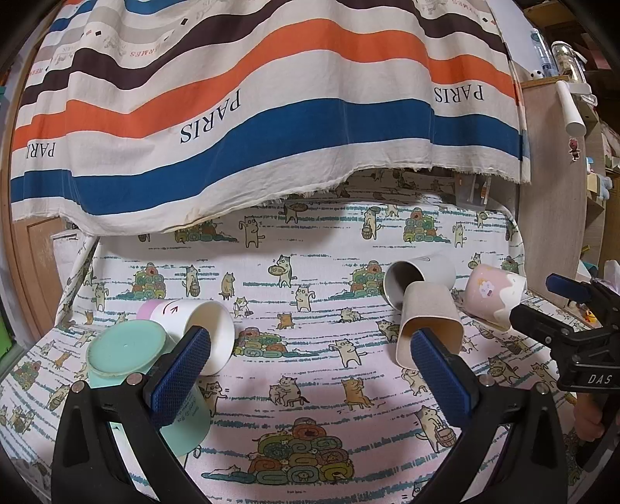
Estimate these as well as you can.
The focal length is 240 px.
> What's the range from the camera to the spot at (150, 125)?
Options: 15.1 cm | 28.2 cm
28.2 cm
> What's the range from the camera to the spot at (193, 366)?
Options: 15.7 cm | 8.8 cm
8.8 cm
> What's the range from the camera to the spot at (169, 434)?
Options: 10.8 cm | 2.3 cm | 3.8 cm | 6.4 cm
10.8 cm
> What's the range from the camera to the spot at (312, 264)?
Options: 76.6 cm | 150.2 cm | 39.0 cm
39.0 cm
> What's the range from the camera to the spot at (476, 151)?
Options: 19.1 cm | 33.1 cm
33.1 cm
